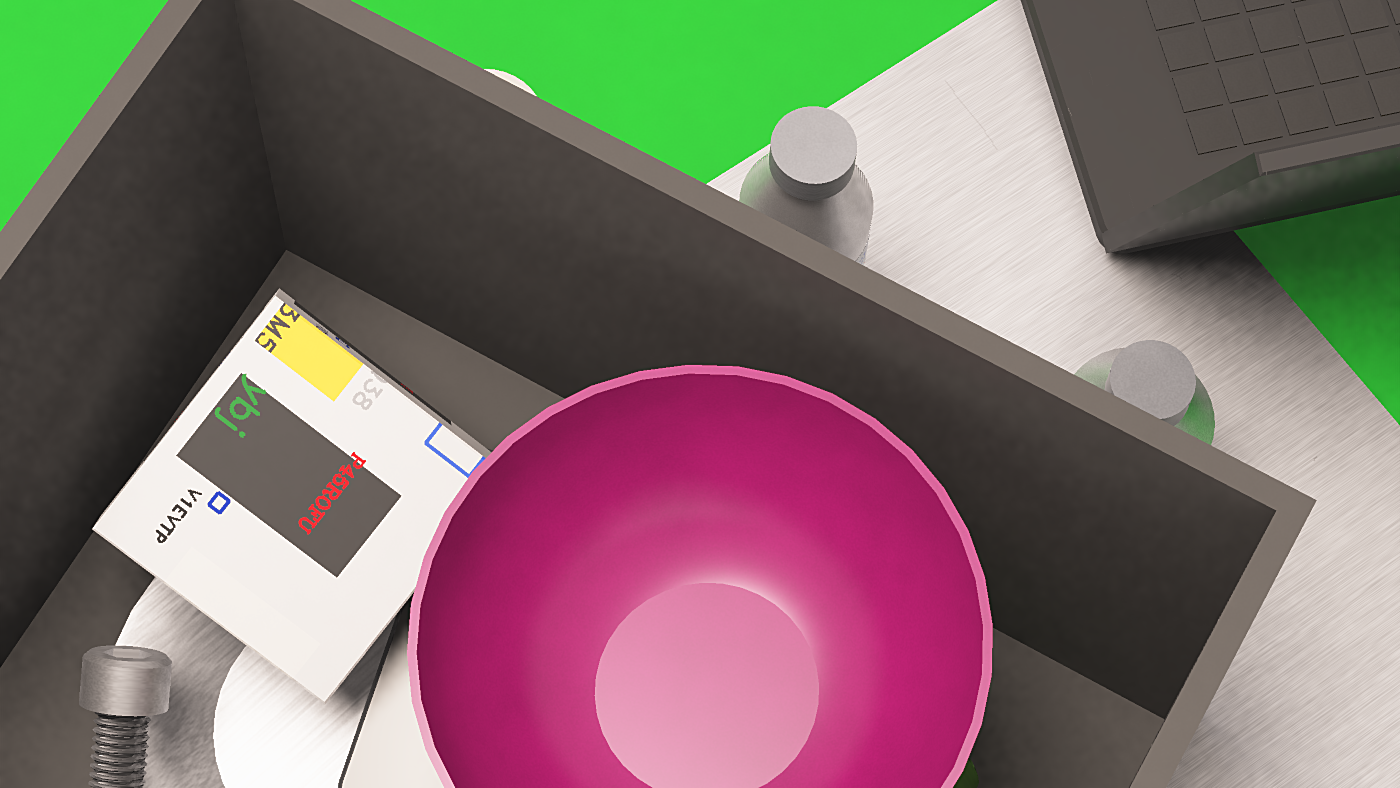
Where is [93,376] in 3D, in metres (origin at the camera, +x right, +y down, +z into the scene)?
(-0.212, -0.006, 1.138)

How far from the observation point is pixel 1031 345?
126.2 centimetres

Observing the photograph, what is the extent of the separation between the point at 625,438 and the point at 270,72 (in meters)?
0.185

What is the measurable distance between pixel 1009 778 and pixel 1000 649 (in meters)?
0.050

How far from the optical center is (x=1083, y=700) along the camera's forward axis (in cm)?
120.3

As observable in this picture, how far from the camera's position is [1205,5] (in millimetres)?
1308

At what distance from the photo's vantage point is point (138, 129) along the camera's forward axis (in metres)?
1.065

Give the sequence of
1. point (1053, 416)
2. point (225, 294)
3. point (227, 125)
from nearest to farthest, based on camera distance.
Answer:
point (1053, 416) < point (227, 125) < point (225, 294)

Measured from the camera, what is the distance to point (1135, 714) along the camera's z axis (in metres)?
1.202

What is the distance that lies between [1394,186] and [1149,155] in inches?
3.78

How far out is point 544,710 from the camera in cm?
106.9

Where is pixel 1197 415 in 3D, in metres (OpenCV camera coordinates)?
(0.176, 0.008, 1.152)

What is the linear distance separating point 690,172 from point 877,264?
83 millimetres

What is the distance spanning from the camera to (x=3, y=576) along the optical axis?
1153mm

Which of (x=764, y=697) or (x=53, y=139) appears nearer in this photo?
(x=764, y=697)

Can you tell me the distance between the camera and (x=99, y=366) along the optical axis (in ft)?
3.736

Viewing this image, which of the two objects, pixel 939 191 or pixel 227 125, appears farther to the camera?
pixel 939 191
